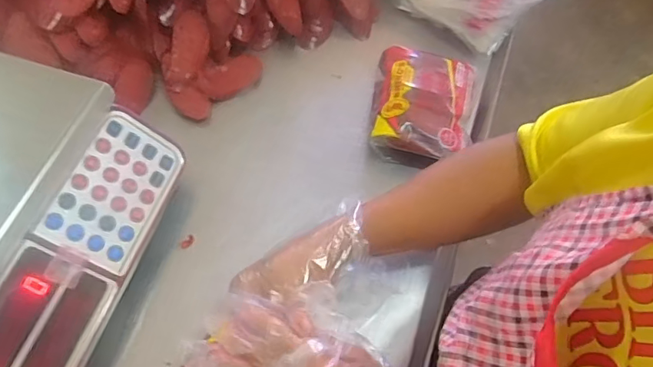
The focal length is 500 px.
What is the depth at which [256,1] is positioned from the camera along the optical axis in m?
0.600

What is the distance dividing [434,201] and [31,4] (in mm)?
469

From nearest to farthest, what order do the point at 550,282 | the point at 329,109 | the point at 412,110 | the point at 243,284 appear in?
the point at 550,282, the point at 243,284, the point at 412,110, the point at 329,109

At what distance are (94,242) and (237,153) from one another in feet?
0.572

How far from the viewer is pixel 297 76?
1.944 ft

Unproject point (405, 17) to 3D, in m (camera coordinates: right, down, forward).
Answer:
(0.100, -0.211, 0.637)

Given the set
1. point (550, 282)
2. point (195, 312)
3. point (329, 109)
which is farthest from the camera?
point (329, 109)

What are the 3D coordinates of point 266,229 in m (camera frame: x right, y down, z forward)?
(-0.060, 0.046, 0.504)

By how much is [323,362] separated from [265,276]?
0.280 ft

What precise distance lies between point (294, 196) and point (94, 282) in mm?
205

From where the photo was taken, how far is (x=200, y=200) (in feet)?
1.669

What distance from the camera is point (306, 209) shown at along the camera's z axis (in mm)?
520

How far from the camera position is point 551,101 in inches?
79.78

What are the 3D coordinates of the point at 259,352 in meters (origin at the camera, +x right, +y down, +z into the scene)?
(-0.047, 0.119, 0.355)

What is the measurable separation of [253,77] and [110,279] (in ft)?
0.914

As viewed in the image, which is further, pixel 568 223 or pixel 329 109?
pixel 329 109

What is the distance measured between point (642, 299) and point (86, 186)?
0.395 m

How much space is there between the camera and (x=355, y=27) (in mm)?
628

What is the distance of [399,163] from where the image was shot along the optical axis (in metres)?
0.535

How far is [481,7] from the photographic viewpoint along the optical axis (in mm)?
584

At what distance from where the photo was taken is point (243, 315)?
14.29 inches

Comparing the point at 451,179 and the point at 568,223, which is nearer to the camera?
the point at 568,223

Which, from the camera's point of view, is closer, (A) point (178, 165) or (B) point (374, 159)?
(A) point (178, 165)
